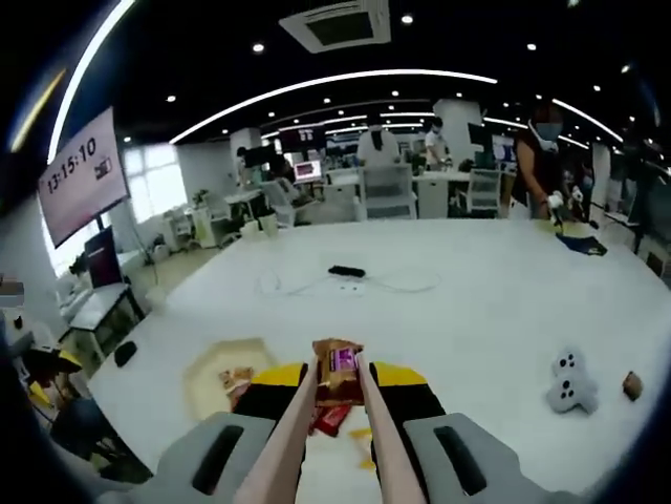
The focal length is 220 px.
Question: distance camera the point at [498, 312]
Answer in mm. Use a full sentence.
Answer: From the viewpoint of this photo, the point at [498, 312] is 406 mm away.

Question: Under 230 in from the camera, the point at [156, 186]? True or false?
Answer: true

